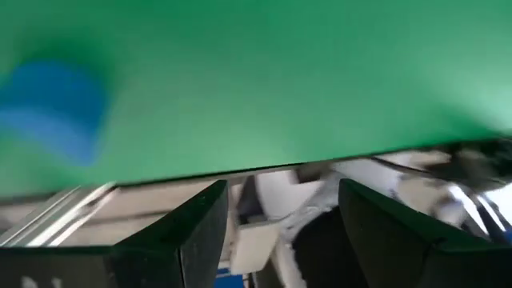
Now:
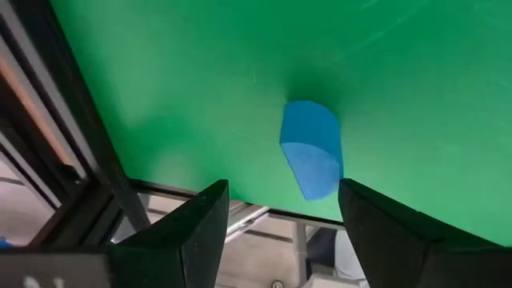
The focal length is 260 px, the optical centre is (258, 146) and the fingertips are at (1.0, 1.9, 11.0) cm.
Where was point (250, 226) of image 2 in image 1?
[95, 210]
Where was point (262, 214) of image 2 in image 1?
[105, 192]
